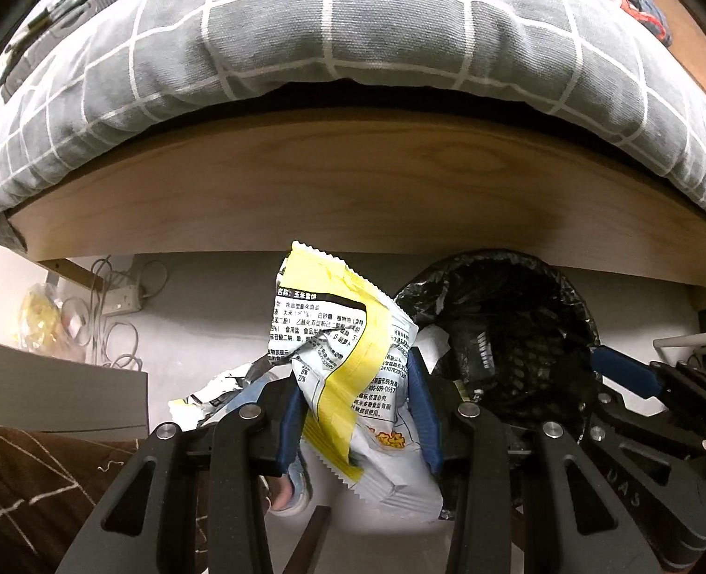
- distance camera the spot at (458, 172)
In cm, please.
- 16.1 cm
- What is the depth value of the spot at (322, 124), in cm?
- 13.3 cm
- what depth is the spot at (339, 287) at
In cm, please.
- 10.4 cm
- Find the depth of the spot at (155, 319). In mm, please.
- 541 mm
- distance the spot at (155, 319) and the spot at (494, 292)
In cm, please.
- 66.3 cm
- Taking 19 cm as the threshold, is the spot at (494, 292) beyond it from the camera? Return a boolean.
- true
